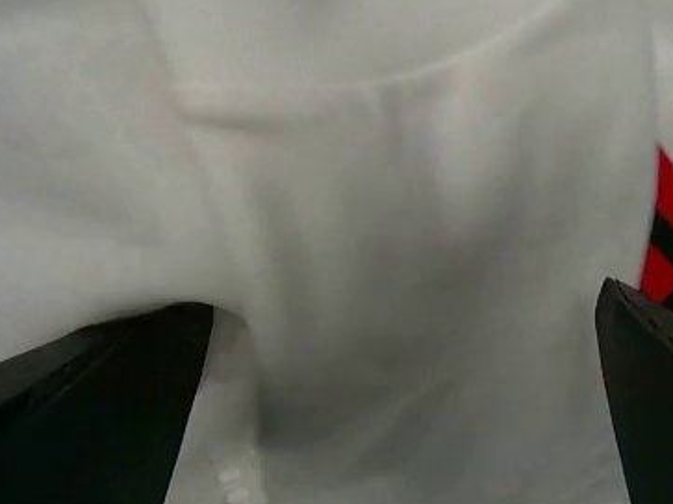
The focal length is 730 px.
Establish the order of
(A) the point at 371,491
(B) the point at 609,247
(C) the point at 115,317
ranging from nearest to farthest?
1. (C) the point at 115,317
2. (B) the point at 609,247
3. (A) the point at 371,491

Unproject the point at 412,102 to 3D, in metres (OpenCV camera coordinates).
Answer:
(0.013, -0.025, 0.122)

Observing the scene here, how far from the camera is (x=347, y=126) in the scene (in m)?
0.119

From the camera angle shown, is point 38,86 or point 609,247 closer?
point 38,86

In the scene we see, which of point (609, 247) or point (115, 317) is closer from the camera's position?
point (115, 317)

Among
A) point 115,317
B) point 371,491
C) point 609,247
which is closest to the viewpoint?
point 115,317

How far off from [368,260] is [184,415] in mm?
46

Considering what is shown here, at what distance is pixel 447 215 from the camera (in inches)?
5.11

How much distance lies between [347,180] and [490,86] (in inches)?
1.21

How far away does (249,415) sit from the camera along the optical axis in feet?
0.480

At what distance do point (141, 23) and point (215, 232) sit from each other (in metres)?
0.035

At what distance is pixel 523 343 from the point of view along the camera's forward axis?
0.494 feet

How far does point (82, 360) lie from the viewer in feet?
0.343

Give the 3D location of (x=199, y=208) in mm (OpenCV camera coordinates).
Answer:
(-21, -7, 117)

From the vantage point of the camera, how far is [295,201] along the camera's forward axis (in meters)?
0.121

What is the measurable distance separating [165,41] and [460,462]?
0.361 ft

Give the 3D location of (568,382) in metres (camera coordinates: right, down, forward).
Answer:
(0.052, 0.029, 0.158)

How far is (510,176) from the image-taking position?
0.430 feet

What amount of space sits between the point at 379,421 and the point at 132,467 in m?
0.054

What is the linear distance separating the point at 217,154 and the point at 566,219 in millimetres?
69

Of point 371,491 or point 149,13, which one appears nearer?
point 149,13

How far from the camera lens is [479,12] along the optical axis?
4.91 inches

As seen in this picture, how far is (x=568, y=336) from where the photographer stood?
15.2cm
